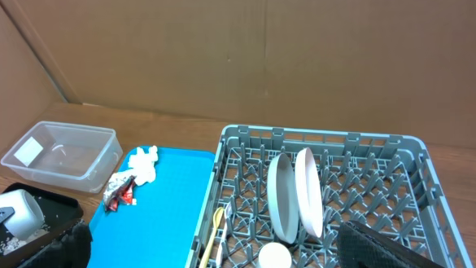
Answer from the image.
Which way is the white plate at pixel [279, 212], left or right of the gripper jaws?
right
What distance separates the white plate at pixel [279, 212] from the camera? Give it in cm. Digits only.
50.5
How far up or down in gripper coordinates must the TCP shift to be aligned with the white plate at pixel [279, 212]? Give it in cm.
down 27.1
